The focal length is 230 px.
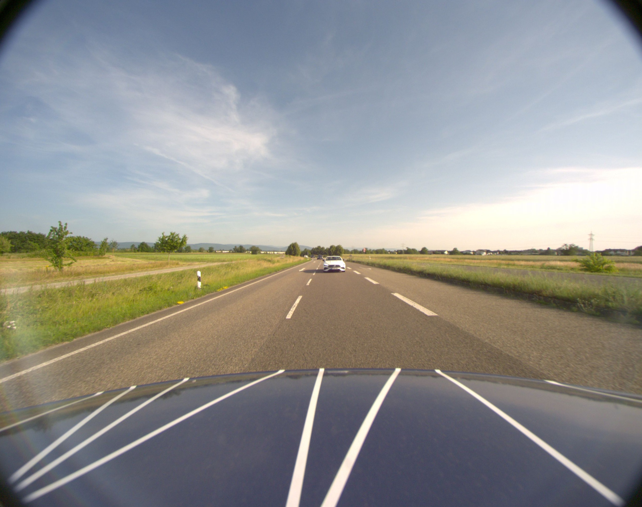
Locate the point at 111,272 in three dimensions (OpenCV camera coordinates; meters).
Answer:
(-20.09, 1.54, 21.52)

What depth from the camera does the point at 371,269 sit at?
22201 millimetres

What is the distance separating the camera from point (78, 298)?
30.5ft

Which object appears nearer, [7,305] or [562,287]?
[562,287]

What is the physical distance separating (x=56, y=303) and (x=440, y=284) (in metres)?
16.3

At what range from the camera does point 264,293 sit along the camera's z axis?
1005 centimetres

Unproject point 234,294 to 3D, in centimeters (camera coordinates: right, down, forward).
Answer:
(-400, 174, 1031)

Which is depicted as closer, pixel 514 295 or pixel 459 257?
pixel 514 295

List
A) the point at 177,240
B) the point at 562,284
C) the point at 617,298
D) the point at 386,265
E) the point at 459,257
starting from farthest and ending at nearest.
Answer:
the point at 459,257 > the point at 177,240 > the point at 386,265 > the point at 562,284 > the point at 617,298

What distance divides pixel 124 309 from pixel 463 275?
45.8 ft

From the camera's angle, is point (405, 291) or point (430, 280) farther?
point (430, 280)

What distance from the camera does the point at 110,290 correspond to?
1148 centimetres

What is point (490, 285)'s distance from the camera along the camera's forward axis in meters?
8.62

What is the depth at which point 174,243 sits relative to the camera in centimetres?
3126

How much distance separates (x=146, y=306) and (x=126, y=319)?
5.22 feet

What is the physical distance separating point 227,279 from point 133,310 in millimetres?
8898

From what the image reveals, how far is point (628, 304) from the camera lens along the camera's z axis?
5184 mm

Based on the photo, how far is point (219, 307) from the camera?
7.74 meters

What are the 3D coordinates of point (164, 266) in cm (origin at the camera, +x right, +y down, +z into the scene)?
(-1961, 136, 2794)

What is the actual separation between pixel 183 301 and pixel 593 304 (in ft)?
39.8

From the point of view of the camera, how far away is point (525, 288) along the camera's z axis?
24.2ft

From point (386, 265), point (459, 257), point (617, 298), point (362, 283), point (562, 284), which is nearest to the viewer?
point (617, 298)

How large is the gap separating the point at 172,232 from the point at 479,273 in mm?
36949
